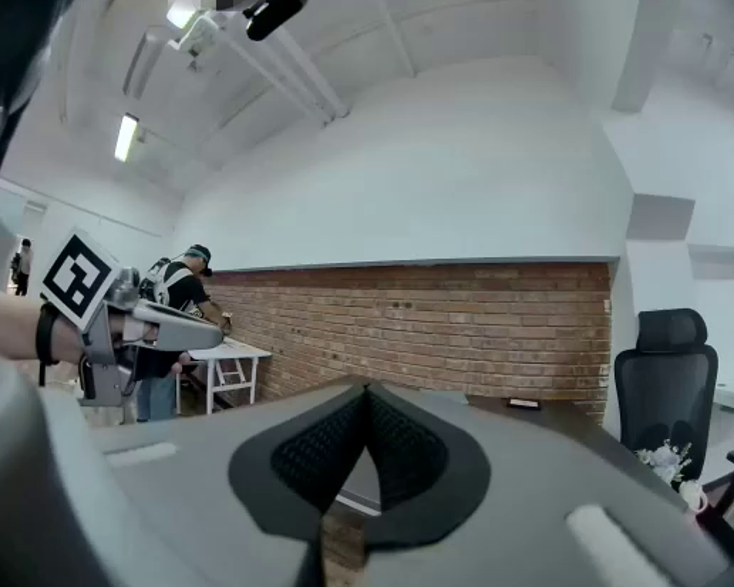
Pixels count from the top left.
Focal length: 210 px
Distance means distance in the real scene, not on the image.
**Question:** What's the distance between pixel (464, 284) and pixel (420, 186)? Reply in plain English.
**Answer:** The straight-line distance between pixel (464, 284) and pixel (420, 186) is 0.59 m.

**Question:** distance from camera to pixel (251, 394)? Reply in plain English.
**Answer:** The depth of pixel (251, 394) is 1.42 m.

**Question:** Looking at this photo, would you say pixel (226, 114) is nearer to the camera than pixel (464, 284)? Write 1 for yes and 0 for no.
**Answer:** 0

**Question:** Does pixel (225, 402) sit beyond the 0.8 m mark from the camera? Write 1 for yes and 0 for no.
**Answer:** 1

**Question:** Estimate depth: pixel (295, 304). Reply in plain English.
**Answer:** The distance from the camera to pixel (295, 304) is 1.56 m.

